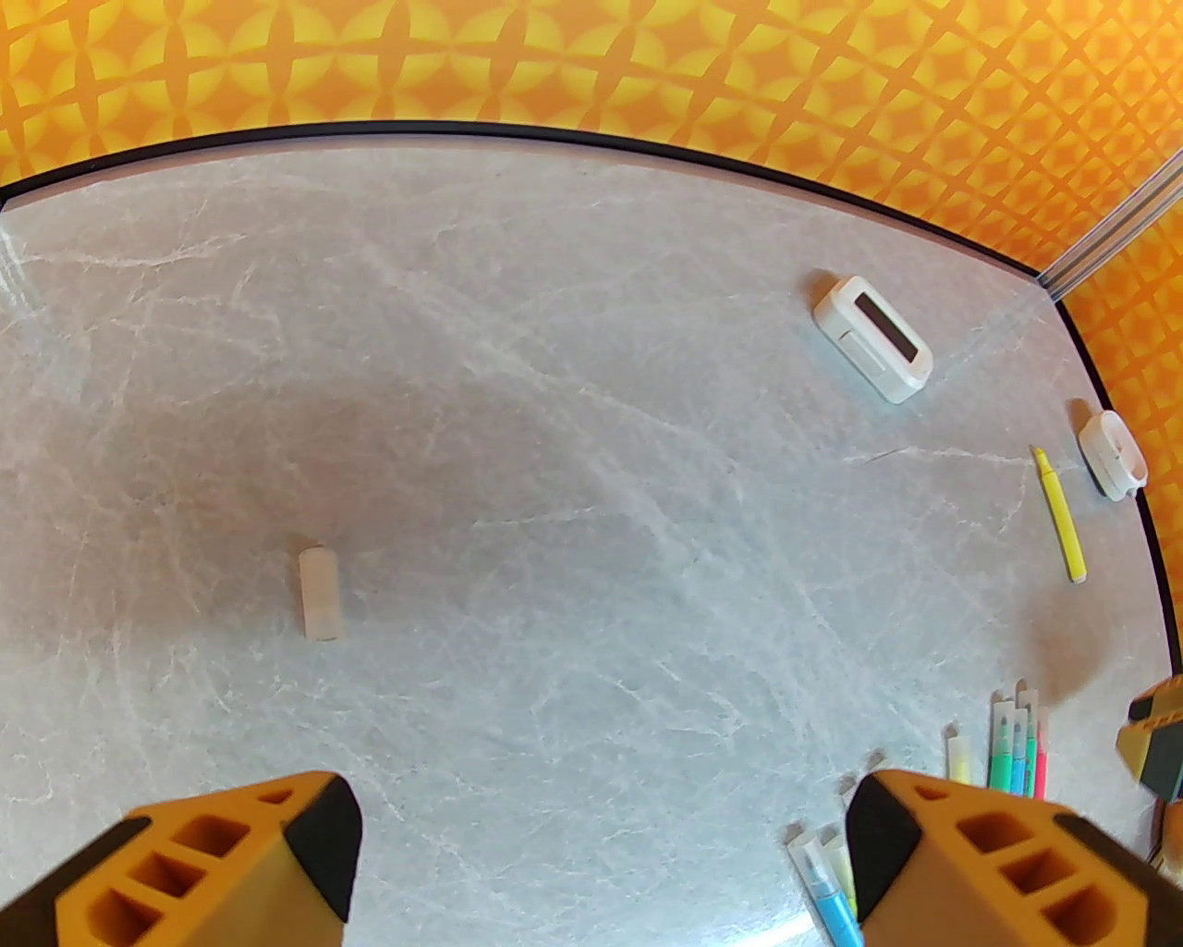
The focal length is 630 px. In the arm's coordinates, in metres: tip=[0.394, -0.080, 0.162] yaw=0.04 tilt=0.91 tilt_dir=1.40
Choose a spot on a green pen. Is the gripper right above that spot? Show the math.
Green pen: pixel (1004, 711)
Spot straight below the gripper: (453, 763)
Error right in the picture ≈ 0.344 m
Error up in the picture ≈ 0.000 m
Picture right, in the arm's axes = (cos(yaw), sin(yaw)) = (cos(0.04), sin(0.04)) = (0.999, 0.040)
Picture up, in the arm's axes = (-sin(yaw), cos(yaw)) = (-0.040, 0.999)
Move = error right × picture right + error up × picture up = 0.344 × (0.999, 0.040) + 0.000 × (-0.040, 0.999) = (0.344, 0.014) m
New position = tip + move = (0.394, -0.080) + (0.344, 0.014) = (0.738, -0.066) m
Distance to move = √(0.344² + 0.014²) = 0.344 m
Lined up (within 0.02 m)? 0.344 ≥ 0.02, so no
